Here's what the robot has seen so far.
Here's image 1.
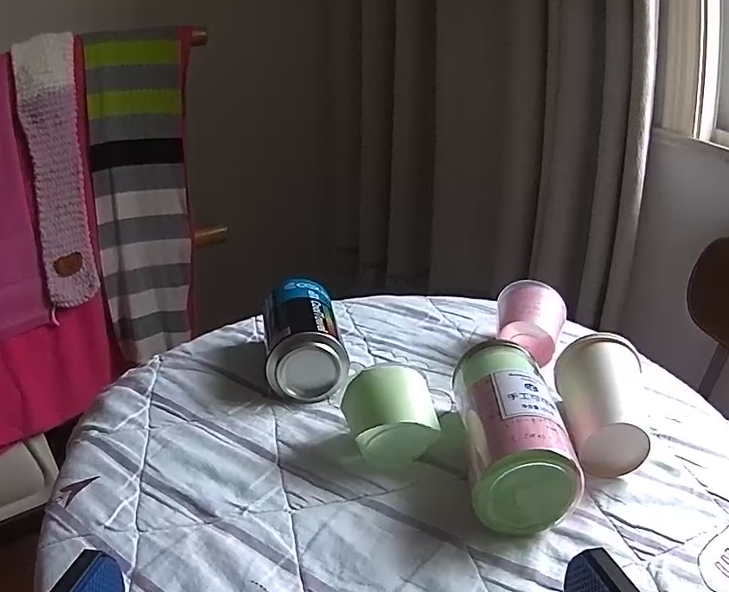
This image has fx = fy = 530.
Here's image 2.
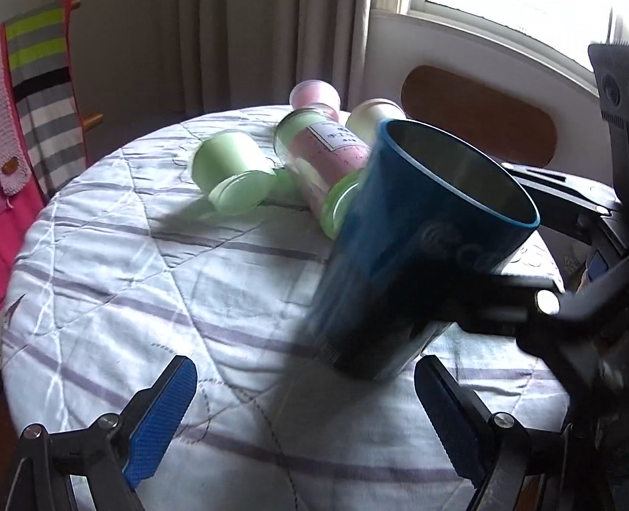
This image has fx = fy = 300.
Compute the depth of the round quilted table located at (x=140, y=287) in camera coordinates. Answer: 17.4 centimetres.
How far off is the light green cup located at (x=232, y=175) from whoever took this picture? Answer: 20.5 centimetres.
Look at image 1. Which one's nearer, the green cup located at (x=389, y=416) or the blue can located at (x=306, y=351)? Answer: The green cup.
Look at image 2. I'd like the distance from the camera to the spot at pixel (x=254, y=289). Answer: 18.1 centimetres.
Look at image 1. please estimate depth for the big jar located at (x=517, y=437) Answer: 27.6 centimetres.
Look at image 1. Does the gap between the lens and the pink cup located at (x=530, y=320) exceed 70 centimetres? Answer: Nope.
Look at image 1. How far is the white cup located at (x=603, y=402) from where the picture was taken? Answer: 33.0 centimetres.
